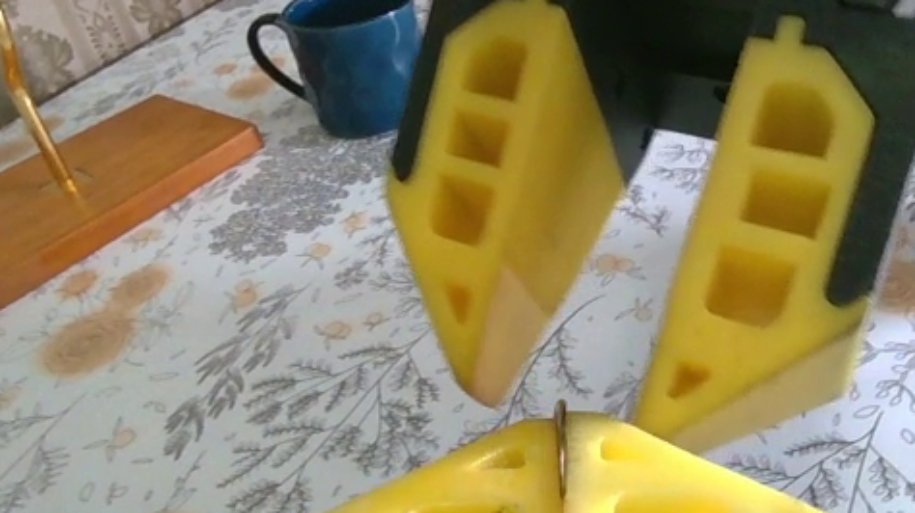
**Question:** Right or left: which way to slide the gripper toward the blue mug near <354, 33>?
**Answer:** Left.

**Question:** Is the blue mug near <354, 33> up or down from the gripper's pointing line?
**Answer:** Down.

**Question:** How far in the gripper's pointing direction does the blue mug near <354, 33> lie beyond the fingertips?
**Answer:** 39.6 cm.

